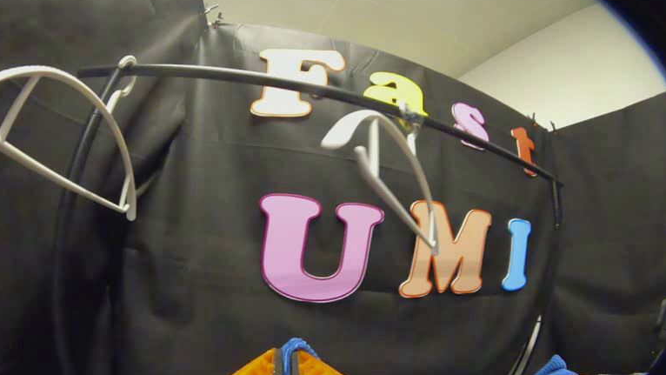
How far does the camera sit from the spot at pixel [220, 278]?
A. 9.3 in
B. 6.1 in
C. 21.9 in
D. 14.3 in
C.
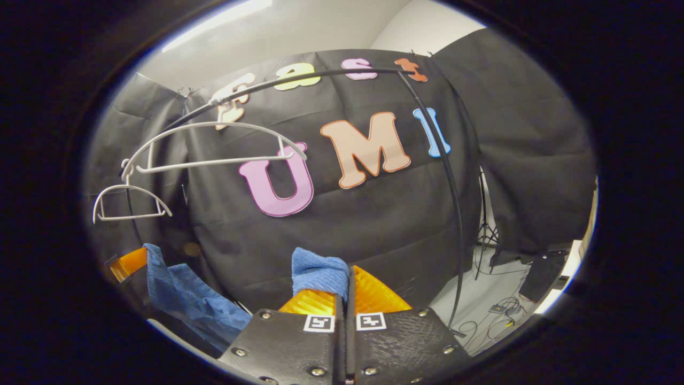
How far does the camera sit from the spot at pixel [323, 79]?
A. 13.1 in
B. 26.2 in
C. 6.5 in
B.
